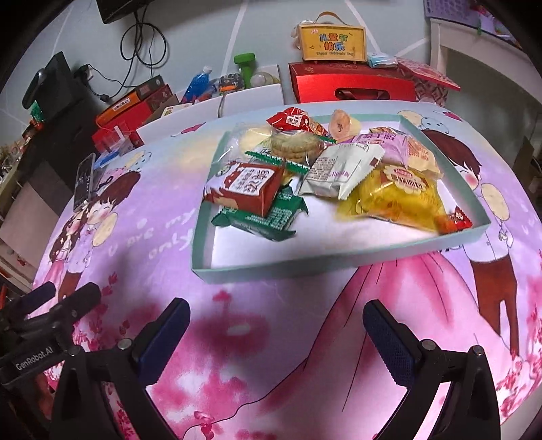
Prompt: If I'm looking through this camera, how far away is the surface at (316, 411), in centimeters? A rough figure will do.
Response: roughly 11 cm

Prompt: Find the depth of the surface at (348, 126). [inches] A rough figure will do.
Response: roughly 10 in

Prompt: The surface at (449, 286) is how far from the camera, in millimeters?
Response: roughly 131 mm

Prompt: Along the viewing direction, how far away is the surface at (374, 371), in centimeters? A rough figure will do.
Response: roughly 12 cm

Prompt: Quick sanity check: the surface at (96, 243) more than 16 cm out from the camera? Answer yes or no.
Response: yes

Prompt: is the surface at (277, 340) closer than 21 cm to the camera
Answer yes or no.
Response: yes

